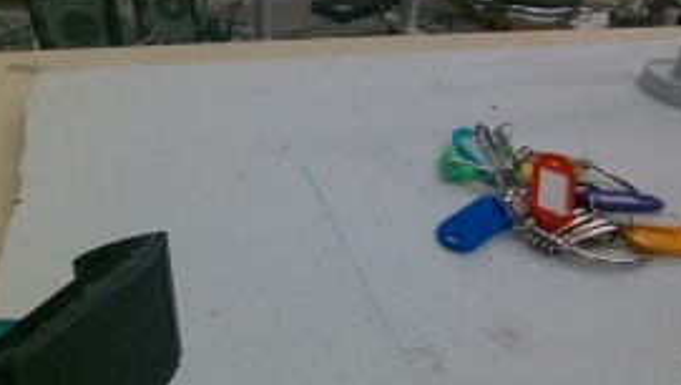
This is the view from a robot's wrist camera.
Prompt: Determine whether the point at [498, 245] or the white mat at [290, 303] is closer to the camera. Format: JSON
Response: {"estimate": "white mat at [290, 303]"}

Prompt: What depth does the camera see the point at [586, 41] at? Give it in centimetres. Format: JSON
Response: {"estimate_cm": 52.8}

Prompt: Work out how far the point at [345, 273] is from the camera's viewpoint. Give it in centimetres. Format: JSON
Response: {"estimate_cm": 23.1}

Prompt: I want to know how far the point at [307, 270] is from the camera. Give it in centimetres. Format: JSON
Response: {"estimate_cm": 23.1}

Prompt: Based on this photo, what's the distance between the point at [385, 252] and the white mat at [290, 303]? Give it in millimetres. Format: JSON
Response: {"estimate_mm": 51}

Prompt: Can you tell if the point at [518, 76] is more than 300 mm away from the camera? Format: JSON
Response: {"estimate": true}

